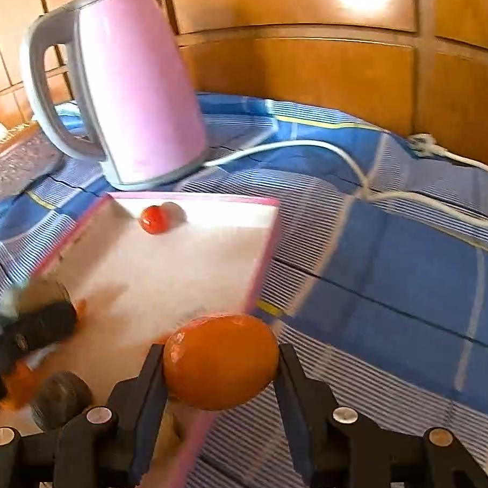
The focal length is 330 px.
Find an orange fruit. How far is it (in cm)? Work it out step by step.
Location: (220, 360)
Edge pixels: (163, 365), (278, 359)
Size in the image = √((278 − 163)² + (365 − 359)²) = 115 px
True size ≈ 3.7 cm
Depth = focal length × true size ÷ size in the image = 330 × 3.7 ÷ 115 = 10.6 cm
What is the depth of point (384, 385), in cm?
17.7
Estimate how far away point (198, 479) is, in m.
0.151
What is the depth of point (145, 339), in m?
0.223
